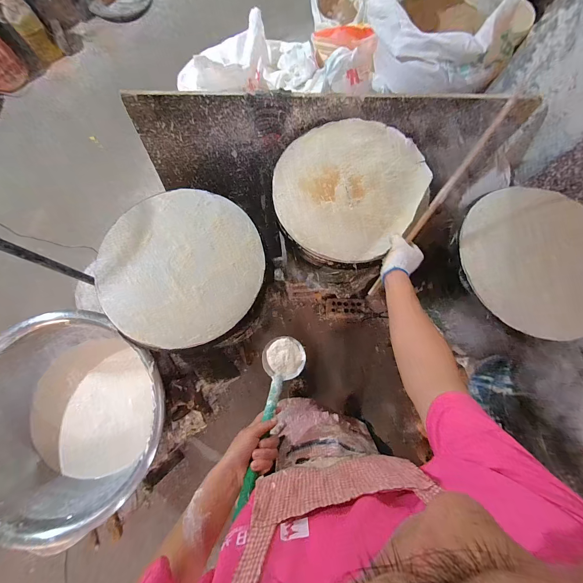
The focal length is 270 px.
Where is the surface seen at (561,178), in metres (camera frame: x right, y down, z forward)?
(0.817, -0.341, 0.806)

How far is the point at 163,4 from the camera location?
1576 mm

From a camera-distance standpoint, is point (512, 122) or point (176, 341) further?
point (512, 122)

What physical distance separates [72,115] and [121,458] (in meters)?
1.71

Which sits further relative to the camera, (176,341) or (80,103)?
(80,103)

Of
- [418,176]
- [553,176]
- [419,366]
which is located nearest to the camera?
[419,366]

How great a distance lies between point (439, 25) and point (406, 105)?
61.2 cm

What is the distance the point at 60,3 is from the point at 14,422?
2082 millimetres

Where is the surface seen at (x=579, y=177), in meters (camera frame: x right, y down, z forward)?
(0.832, -0.329, 0.772)

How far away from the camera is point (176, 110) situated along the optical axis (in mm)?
616

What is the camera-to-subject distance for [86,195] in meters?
1.48

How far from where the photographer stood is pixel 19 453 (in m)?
0.62

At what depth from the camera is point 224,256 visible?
58.6cm

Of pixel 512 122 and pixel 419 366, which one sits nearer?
pixel 419 366

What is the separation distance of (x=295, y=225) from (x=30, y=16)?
196.3 centimetres

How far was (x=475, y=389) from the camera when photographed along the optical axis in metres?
0.84

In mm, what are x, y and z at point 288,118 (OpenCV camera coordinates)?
(-7, -444, 686)

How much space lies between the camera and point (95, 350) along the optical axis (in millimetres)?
719

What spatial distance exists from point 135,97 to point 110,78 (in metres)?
1.48

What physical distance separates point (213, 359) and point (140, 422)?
0.48 m

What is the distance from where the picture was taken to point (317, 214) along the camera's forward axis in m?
0.62

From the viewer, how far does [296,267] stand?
34.29 inches

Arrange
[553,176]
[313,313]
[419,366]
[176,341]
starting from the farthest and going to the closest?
[313,313] > [553,176] > [176,341] > [419,366]
